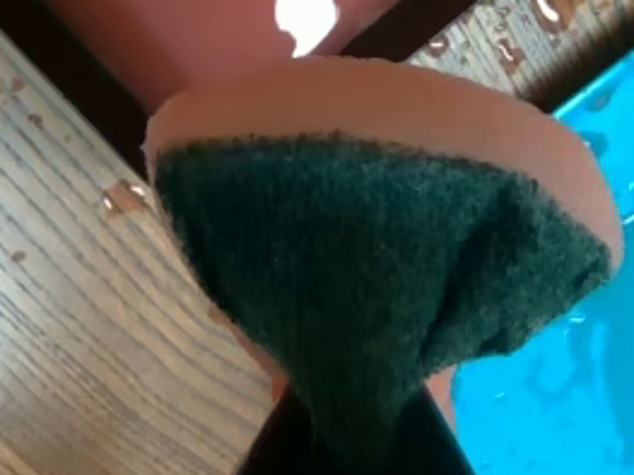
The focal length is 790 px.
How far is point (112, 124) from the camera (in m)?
0.228
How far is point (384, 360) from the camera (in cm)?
7.5
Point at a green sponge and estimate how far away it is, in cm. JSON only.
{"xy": [389, 256], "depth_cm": 7.4}
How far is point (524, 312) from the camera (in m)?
0.081
